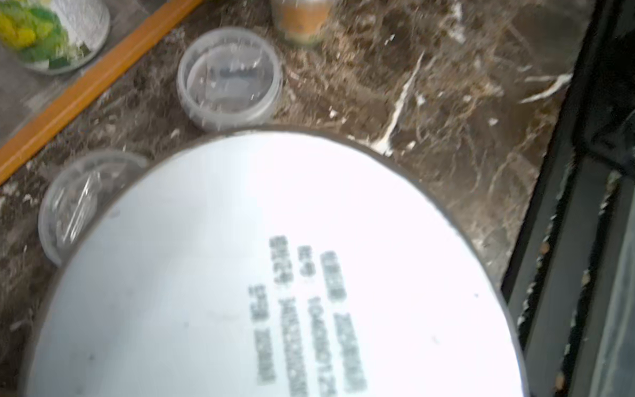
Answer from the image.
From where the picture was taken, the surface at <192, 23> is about 30.4 cm away.
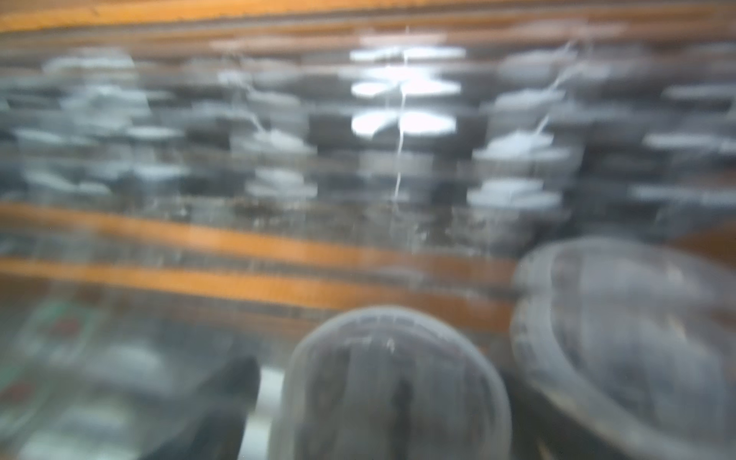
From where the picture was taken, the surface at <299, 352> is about 9.9 cm away.
